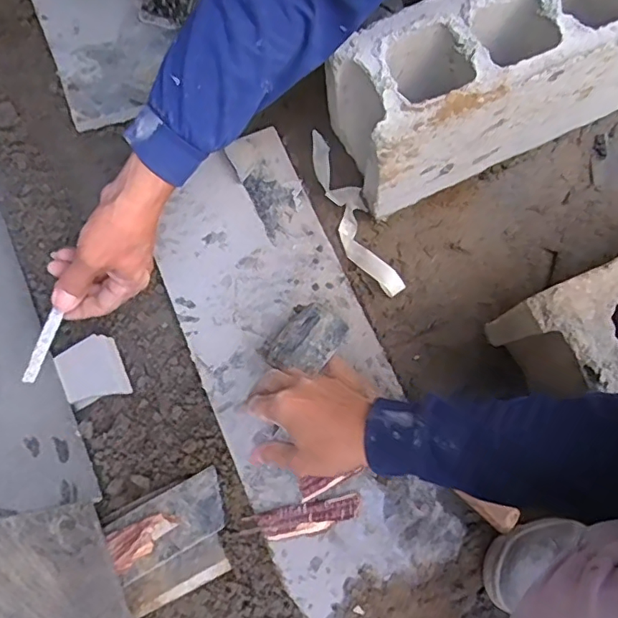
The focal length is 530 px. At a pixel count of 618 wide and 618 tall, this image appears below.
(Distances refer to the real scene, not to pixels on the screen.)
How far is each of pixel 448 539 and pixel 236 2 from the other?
0.595 m

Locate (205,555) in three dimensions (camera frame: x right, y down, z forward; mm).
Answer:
(-118, 284, 636)

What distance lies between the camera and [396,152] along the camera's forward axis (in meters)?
0.553

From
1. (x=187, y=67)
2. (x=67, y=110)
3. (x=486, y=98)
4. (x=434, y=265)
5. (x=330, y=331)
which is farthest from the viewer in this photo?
(x=67, y=110)

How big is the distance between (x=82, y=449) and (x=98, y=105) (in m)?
0.462

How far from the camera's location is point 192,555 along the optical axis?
0.635 metres

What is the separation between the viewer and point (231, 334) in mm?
677

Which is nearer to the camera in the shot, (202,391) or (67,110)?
(202,391)

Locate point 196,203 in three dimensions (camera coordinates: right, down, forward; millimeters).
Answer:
(-148, -141, 718)

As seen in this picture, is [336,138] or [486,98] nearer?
[486,98]

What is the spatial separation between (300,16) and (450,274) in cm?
37.3

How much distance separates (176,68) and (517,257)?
0.477m

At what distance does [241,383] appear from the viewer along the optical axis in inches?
26.14

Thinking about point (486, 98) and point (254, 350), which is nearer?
point (486, 98)

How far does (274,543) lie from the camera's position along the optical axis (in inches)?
24.32

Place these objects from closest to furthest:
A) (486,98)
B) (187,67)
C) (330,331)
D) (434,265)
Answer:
(187,67)
(486,98)
(330,331)
(434,265)

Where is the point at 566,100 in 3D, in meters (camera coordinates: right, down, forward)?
(0.319, -0.258, 0.625)

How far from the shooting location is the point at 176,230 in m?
0.711

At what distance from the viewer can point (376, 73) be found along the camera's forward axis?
1.822 feet

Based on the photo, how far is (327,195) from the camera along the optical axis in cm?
73.5

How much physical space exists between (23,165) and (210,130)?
1.411ft

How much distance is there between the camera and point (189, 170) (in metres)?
0.514

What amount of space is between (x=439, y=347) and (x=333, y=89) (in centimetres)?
34.5
